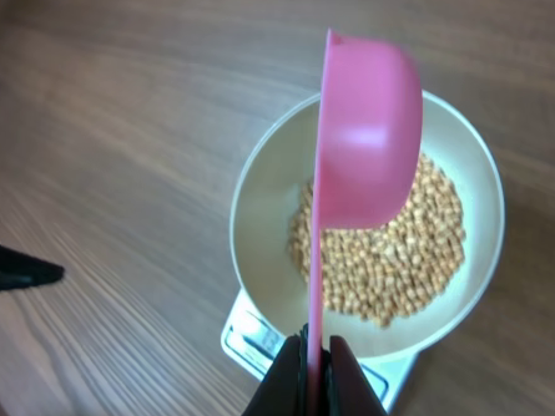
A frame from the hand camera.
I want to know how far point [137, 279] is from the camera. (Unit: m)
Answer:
Around 0.45 m.
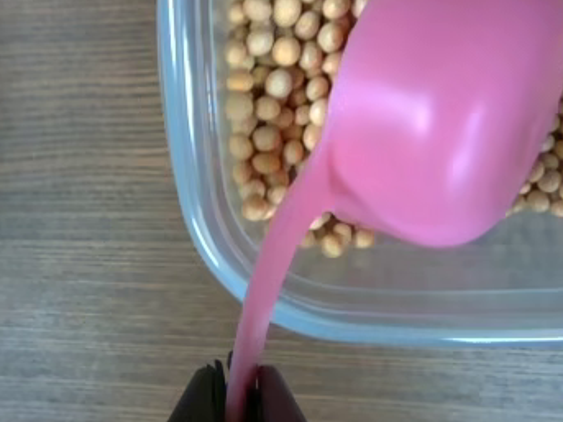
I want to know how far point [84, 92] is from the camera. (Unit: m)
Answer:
Around 0.18 m.
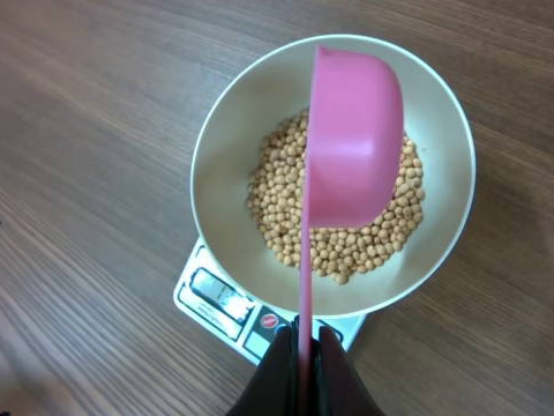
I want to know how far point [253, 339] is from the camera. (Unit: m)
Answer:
Around 0.30 m.
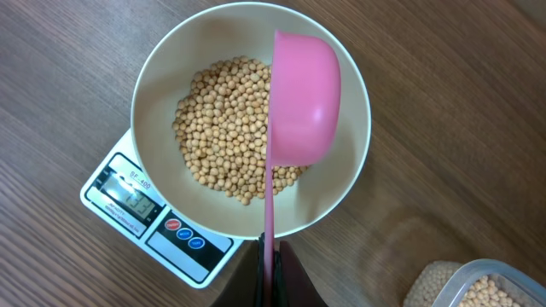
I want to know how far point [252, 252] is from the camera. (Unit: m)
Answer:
Around 0.08 m.
